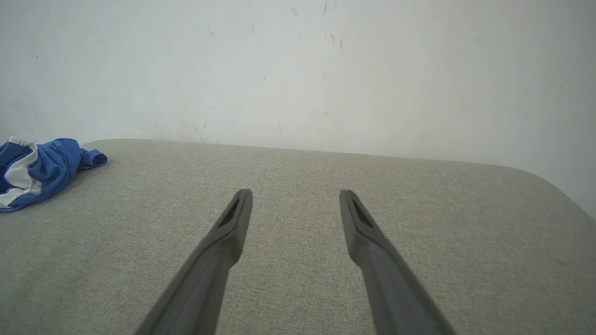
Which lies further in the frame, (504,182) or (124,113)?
(124,113)

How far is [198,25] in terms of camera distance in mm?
521

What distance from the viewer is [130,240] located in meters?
0.28

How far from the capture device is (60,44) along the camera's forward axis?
0.63 metres

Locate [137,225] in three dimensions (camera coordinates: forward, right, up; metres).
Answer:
(0.294, -0.206, -0.077)

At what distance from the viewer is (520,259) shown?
0.24m

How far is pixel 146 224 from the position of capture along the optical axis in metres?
0.29

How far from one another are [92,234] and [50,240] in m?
0.06

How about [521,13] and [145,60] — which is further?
[145,60]

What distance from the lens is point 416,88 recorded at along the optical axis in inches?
19.20

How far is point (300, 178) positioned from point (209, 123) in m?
0.41

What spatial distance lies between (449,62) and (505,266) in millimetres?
386

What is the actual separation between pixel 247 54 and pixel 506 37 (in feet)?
1.69

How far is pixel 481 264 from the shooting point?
9.48 inches

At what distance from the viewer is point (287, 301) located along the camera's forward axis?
21.4cm

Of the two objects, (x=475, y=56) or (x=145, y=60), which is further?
(x=145, y=60)

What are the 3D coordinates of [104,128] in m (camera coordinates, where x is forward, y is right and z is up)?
(0.783, -0.671, 0.132)
